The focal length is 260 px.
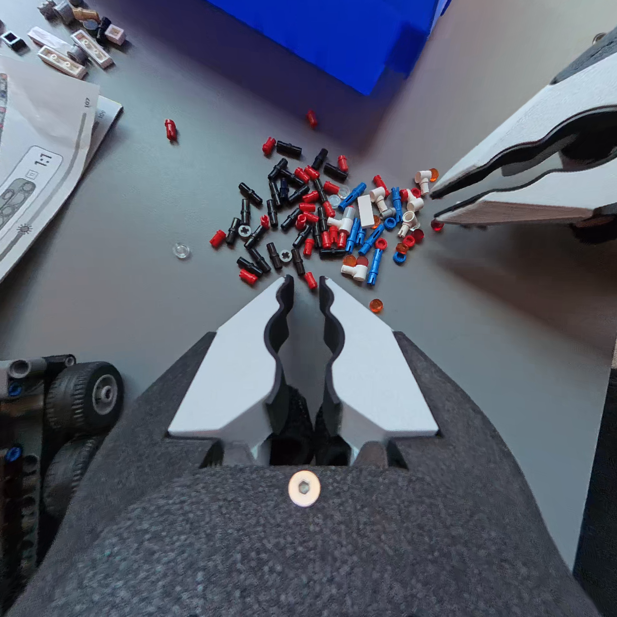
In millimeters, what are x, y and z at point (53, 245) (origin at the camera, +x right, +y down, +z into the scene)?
(-136, -34, 139)

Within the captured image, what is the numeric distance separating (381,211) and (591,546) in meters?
0.252

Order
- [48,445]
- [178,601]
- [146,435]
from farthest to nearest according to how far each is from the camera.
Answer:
[48,445], [146,435], [178,601]

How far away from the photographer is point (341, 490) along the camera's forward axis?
49 mm

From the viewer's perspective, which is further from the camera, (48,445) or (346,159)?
(346,159)

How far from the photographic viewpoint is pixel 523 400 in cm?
16.9

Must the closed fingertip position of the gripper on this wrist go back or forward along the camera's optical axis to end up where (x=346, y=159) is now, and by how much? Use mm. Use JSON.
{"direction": "forward", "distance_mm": 21}

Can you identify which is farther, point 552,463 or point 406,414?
point 552,463

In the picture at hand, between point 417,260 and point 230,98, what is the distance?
16.1 centimetres

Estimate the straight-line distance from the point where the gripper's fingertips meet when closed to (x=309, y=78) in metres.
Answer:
0.146

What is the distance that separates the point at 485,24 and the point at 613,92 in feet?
0.551

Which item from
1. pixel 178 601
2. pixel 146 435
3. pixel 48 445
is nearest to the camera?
pixel 178 601

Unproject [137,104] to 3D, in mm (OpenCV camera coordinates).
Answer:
(-103, -123, 157)

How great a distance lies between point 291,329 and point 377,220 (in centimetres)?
9.0

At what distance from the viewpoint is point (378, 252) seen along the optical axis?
0.535 ft

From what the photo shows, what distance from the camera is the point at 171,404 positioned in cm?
6.9

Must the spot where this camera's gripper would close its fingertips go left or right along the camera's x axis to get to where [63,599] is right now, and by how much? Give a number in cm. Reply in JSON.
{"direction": "left", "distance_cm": 3.6}

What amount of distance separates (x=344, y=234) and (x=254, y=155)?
3.01 inches

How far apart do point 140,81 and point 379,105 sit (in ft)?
0.510

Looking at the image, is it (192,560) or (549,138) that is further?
(549,138)

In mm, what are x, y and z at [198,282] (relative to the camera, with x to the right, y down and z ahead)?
(-63, -15, 148)

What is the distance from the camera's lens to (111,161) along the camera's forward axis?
15.0 centimetres

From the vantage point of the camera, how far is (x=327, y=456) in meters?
0.140

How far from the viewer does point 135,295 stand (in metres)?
0.142

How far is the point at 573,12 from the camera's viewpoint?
22.9 centimetres

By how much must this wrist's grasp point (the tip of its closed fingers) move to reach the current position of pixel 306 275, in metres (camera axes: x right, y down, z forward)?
(-0.001, -0.006, 0.003)

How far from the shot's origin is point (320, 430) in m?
0.145
